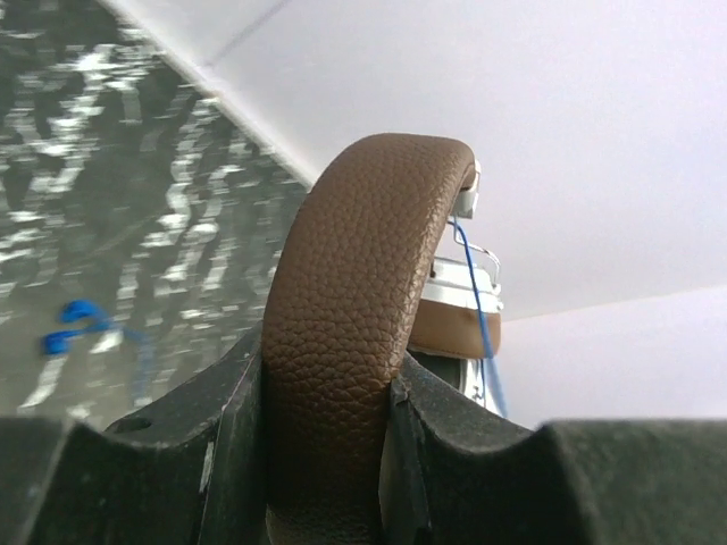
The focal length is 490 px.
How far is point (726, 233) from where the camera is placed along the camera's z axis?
31.45 inches

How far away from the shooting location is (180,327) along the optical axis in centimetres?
52.3

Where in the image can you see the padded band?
(345, 319)

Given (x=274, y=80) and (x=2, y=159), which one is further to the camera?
(x=274, y=80)

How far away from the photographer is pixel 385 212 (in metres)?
0.111

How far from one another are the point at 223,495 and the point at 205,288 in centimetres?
51.5

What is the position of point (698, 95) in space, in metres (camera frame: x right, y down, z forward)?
(0.403, -0.213, 0.617)

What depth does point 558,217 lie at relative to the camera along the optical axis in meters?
0.815

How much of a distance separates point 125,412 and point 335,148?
46.7 cm

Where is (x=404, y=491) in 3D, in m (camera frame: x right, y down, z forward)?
(0.007, 0.035, 0.079)

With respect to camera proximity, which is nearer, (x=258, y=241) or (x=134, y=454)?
(x=134, y=454)

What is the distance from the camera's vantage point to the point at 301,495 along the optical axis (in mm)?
104

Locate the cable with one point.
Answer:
(484, 332)

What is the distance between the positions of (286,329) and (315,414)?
0.019 metres

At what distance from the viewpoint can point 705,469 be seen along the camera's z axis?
3.5 cm

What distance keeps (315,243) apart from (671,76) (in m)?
0.657

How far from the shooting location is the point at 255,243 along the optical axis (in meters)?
0.644

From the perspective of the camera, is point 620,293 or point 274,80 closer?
point 274,80

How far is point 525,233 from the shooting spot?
0.855m
